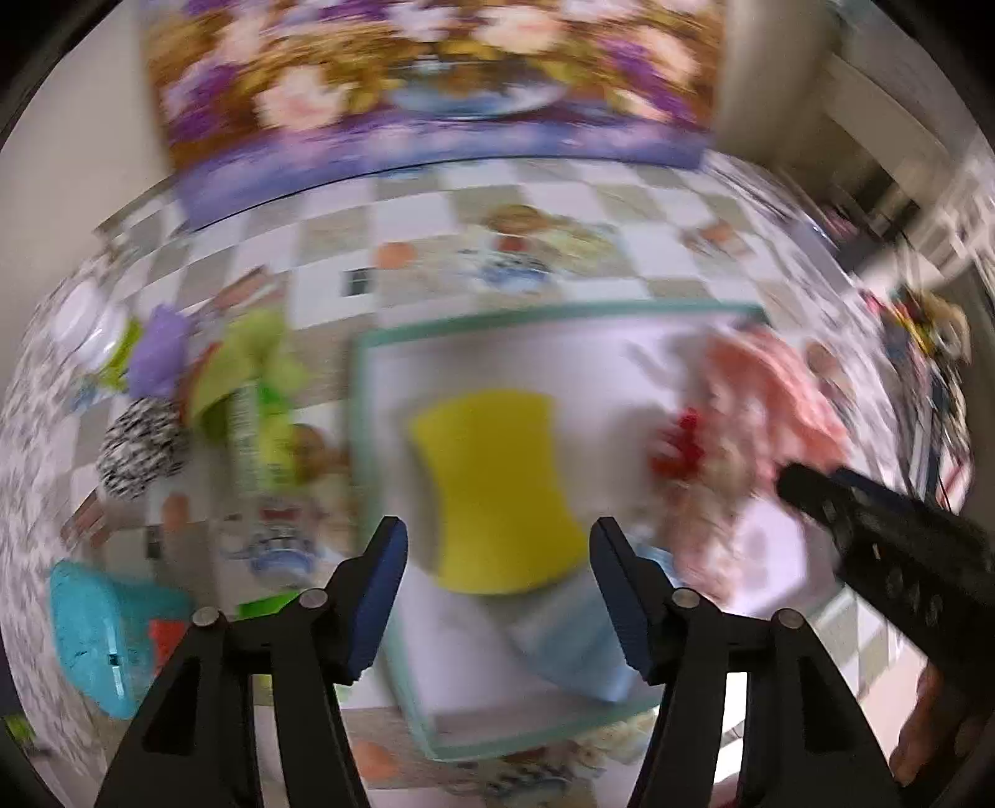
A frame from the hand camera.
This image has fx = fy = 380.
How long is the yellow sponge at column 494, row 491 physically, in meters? Roughly 0.098m.
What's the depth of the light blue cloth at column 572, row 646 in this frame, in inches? Maybe 6.6in.
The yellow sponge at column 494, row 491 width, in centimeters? About 5.9cm across.
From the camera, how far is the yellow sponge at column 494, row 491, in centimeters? Depth: 17.6cm.
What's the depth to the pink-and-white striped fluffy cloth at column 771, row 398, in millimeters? The pink-and-white striped fluffy cloth at column 771, row 398 sits about 190mm away.
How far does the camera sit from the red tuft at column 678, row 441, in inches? Roughly 7.9in from the viewpoint.
